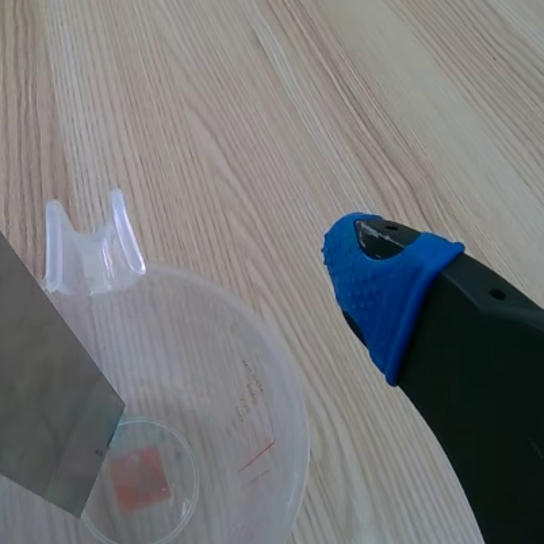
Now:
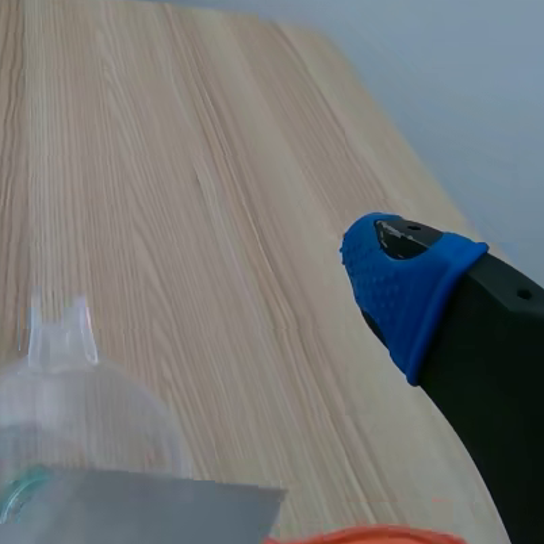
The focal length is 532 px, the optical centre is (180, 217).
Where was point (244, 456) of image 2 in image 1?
[371, 367]
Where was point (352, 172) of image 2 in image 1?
out of view
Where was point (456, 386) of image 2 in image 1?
on the gripper
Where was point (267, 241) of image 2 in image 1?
[357, 98]
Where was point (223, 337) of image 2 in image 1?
[321, 222]
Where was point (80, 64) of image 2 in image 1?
out of view
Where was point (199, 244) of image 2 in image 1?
[272, 114]
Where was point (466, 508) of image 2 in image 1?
out of view
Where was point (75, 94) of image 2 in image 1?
out of view
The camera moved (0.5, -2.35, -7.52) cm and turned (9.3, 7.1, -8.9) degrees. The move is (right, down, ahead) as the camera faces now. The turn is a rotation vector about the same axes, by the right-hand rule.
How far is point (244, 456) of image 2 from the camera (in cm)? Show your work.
Same point in image 1: (371, 367)
Lens distortion: small
With the camera's turn undone = (371, 367) rotated by (-9.3, -7.1, 8.9) degrees = (277, 483)
Disparity in x = 277 - 244 = 33 px
Pixels from centre = 277 - 180 = 97 px
Depth = (focal length * move right - pixels from centre * move ahead) / disparity = (532 * 0.5 - 97 * (-7.52)) / 33 = (266 - (-729.44)) / 33 = 995.44 / 33 = 30.2 cm
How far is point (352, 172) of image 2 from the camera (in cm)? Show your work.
Same point in image 1: out of view, so can't triangulate
Estimated depth ~ 50.6 cm
